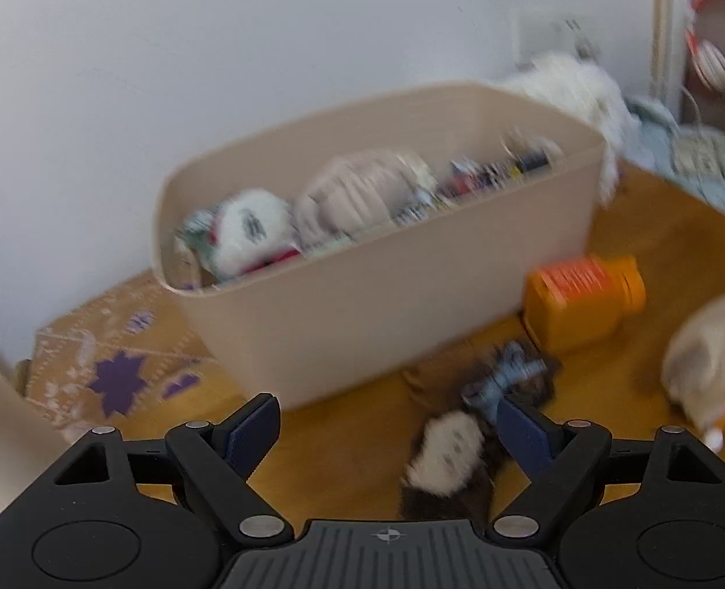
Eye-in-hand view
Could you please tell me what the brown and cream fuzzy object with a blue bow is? It looks like a soft plush toy.
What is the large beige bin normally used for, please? Storing things
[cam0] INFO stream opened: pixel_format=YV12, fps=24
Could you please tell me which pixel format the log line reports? The log line reports the pixel format as YV12.
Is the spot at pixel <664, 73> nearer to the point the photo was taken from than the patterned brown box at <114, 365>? no
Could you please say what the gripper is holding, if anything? Nothing
